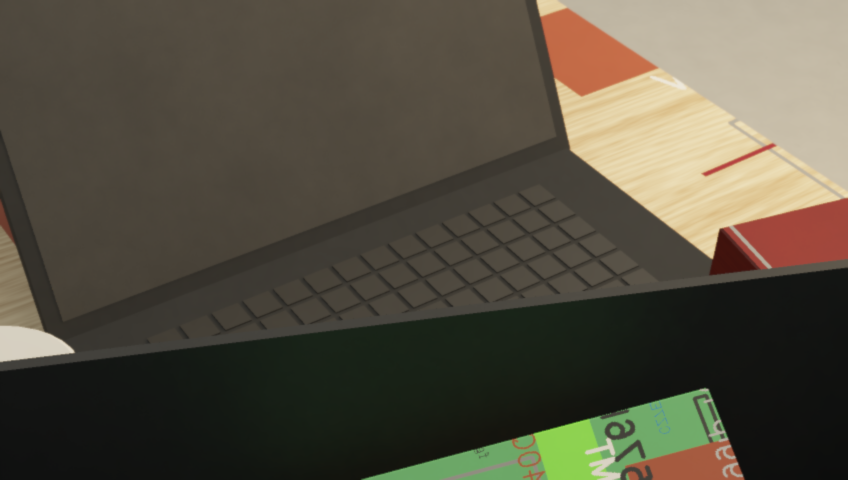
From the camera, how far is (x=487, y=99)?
2.793 feet

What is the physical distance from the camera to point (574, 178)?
0.860 m

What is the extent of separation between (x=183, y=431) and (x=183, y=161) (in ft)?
1.079

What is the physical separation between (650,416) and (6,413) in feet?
0.641

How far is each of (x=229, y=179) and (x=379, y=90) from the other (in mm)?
107

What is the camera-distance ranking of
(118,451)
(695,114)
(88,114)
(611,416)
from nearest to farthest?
1. (611,416)
2. (118,451)
3. (88,114)
4. (695,114)

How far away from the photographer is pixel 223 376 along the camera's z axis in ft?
1.428

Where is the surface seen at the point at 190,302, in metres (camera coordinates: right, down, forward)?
(-0.127, 0.034, 0.755)

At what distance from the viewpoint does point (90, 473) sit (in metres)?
0.448

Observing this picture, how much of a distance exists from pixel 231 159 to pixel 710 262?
0.279 m

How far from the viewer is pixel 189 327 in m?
0.738

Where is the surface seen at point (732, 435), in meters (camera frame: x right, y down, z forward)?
(0.113, 0.072, 0.510)

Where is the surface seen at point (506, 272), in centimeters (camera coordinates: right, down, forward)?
(4.7, 1.8, 78.6)

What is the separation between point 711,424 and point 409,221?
42.5cm

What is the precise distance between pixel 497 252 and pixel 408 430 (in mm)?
337

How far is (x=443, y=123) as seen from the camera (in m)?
0.836

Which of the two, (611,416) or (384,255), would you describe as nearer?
(611,416)

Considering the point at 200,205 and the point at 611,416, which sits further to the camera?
the point at 200,205

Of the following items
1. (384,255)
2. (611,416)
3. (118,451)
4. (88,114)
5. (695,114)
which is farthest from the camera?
(695,114)

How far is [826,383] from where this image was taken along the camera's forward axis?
504 millimetres

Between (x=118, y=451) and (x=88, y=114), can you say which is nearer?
(x=118, y=451)

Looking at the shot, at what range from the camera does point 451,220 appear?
2.691 ft

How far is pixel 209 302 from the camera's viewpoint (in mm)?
756
